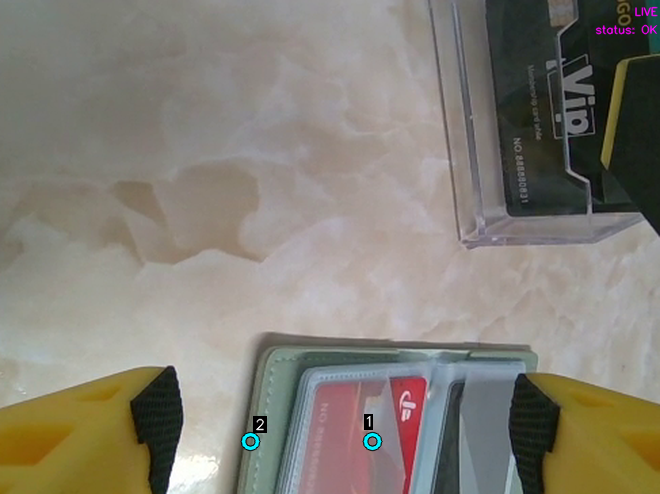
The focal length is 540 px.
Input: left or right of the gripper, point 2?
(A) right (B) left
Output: B
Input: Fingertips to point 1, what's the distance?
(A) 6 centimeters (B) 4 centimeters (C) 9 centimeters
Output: C
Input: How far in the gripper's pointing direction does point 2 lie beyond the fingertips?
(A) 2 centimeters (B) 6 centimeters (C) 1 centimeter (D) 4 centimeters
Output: D
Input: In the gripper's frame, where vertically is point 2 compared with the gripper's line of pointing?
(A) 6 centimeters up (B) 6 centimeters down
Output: B
